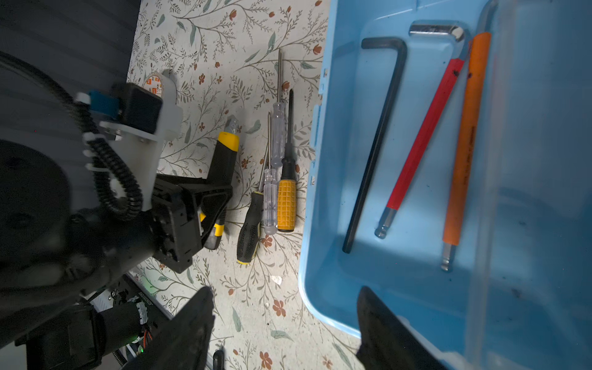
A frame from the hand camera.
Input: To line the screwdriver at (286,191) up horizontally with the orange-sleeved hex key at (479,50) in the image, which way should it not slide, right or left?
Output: Left.
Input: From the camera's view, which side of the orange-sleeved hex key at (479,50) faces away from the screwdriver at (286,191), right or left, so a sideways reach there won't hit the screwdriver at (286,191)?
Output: Right.
